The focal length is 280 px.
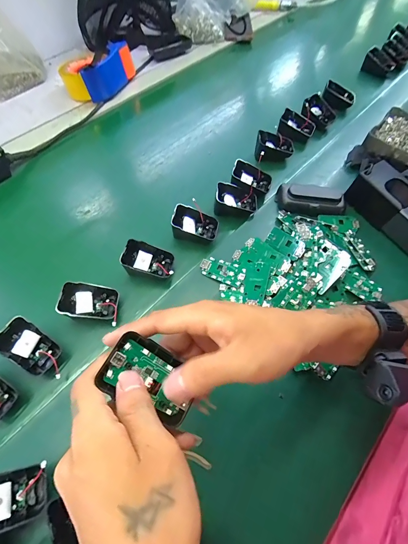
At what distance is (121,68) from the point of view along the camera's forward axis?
612 millimetres

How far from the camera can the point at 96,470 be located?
0.488 feet

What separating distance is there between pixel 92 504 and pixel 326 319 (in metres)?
0.193

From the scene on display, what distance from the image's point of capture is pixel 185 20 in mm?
730

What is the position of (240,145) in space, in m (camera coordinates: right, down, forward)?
(0.075, -0.258, 0.579)

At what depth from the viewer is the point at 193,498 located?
0.154 metres

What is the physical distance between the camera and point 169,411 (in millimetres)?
205

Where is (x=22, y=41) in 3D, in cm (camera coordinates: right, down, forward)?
(-39.1, -49.7, 61.3)

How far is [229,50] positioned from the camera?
0.795 metres

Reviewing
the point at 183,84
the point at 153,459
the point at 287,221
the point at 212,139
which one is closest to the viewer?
the point at 153,459

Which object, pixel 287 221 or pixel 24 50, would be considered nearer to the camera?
pixel 287 221

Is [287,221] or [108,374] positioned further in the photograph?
[287,221]

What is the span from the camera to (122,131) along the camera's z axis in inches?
27.53

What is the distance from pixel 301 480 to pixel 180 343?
0.690ft

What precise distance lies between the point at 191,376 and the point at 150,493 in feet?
0.218

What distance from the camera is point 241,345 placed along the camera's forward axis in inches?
7.80

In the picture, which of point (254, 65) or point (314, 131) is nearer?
point (314, 131)

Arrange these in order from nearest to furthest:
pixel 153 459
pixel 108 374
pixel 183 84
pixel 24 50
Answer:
1. pixel 153 459
2. pixel 108 374
3. pixel 24 50
4. pixel 183 84

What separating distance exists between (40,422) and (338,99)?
0.766 m

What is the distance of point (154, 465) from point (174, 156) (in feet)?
1.666

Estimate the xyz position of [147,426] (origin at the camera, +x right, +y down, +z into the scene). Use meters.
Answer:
(-0.033, 0.092, 0.169)

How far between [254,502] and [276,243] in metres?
0.309

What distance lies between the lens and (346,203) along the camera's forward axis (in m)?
0.471
